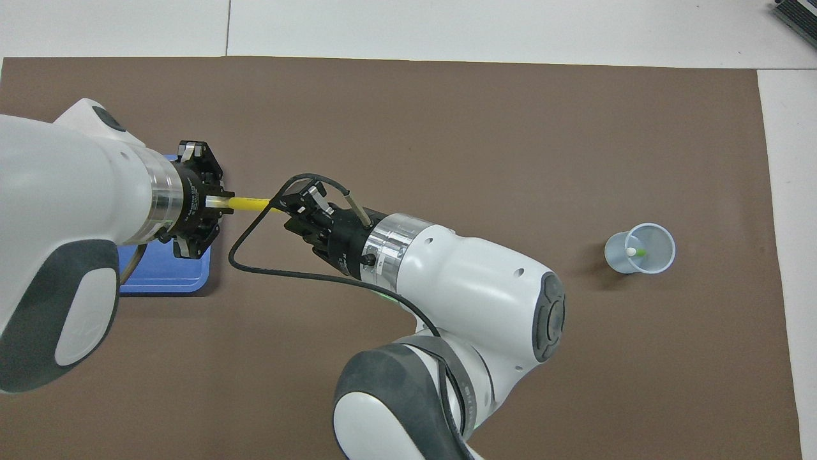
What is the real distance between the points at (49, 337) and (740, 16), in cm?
129.6
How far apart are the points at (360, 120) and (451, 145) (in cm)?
19.9
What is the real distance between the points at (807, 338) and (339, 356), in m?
0.915
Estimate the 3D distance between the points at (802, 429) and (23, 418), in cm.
147.0
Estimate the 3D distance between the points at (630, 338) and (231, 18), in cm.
105.6
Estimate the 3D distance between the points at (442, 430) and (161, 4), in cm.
106.2
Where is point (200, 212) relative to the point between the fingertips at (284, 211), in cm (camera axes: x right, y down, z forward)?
-5.3, 0.5, -11.4
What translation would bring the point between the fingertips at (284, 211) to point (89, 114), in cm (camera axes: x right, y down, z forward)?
-11.2, -7.5, -18.7
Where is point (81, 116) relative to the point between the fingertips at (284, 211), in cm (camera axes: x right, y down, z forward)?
-11.9, -7.3, -18.8
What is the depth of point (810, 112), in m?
0.927
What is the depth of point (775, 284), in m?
0.874
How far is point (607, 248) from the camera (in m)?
0.867
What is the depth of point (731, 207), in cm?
89.1
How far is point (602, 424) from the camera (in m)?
0.827
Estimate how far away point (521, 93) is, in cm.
92.9
